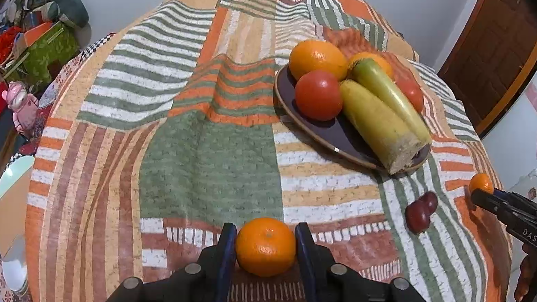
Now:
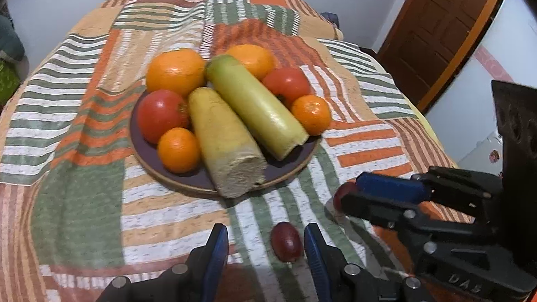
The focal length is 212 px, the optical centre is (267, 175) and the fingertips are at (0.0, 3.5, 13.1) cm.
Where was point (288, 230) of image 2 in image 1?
[422, 208]
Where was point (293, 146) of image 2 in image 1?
[425, 144]
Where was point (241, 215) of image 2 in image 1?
[388, 191]
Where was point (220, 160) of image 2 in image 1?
[399, 140]
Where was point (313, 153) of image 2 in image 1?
[427, 155]
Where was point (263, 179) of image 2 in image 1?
[410, 163]
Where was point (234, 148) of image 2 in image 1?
[408, 134]
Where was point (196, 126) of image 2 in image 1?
[360, 110]
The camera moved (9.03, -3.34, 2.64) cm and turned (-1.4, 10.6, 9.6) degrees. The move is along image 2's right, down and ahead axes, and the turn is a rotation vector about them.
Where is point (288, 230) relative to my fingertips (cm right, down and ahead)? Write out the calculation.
Same point in image 1: (422, 208)
Lens distortion: too large to triangulate
Estimated depth ≈ 13.5 cm
Right of the camera = (x - centre x) × depth / focal length = (288 - 267) × 13.5 / 212 = 1.3 cm
Down from the camera = (y - centre y) × depth / focal length = (230 - 175) × 13.5 / 212 = 3.5 cm
From the fingertips = (right, down, depth) - fingertips = (1.3, 3.5, 13.5) - (0.0, 3.5, 13.1) = (1.3, 0.0, 0.4) cm
Between the fingers? yes
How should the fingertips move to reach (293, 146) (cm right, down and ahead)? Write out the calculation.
Same point in image 1: (425, 144)
Lens distortion: too large to triangulate
Estimated depth ≈ 15.2 cm
Right of the camera = (x - centre x) × depth / focal length = (293 - 267) × 15.2 / 212 = 1.9 cm
Down from the camera = (y - centre y) × depth / focal length = (146 - 175) × 15.2 / 212 = -2.1 cm
From the fingertips = (right, down, depth) - fingertips = (1.9, -2.1, 15.2) - (0.0, 3.5, 13.1) = (1.9, -5.6, 2.1) cm
Between the fingers? no
